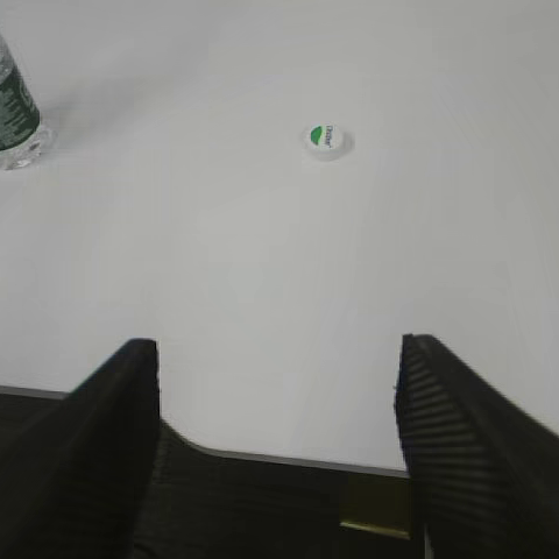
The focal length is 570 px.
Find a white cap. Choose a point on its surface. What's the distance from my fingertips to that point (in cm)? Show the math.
Where the fingertips would meet: at (280, 378), depth ≈ 12.1 cm
White cap: at (325, 140), depth ≈ 45.3 cm
Forward = object depth - fingertip depth = 45.3 - 12.1 = 33.2 cm
Right of the fingertips ≈ 3.2 cm
Down from the fingertips ≈ -11.9 cm
Total distance = √(forward² + right² + down²) = √(33.2² + 3.2² + (-11.9)²) = 35.4 cm
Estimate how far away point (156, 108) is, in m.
0.492
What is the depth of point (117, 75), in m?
0.516
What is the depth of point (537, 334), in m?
0.370
